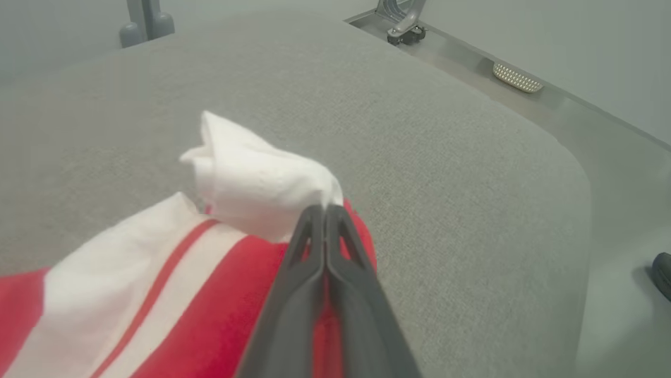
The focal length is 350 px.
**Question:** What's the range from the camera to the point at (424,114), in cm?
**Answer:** 43.2 cm or so.

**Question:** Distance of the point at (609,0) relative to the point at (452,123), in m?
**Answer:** About 0.772 m, straight-line.

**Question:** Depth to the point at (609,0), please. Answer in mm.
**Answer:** Depth: 837 mm.

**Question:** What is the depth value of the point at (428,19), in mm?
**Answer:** 1245 mm.

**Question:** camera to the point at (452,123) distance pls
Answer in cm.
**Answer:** Roughly 43.6 cm.

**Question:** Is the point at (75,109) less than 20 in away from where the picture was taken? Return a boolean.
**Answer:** true

